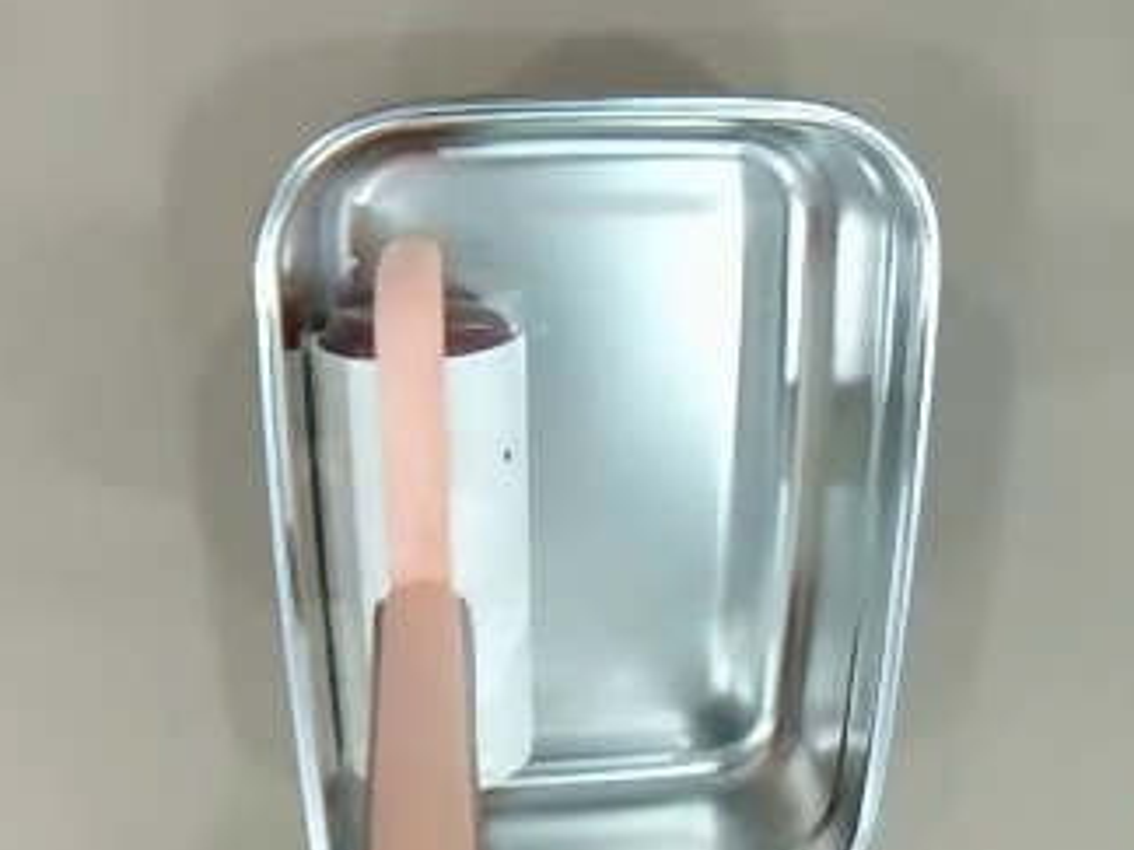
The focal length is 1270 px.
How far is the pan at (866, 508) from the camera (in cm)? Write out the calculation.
Actual size ≈ 12.9 cm
Edges: (271, 522), (915, 522)
Size in pixels = 915 - 271 = 644 px
Depth = focal length · actual size / size in pixels = 1270 · 12.9 / 644 = 25.4 cm
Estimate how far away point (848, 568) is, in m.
0.283
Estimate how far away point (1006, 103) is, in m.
0.274
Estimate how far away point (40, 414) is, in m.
0.284
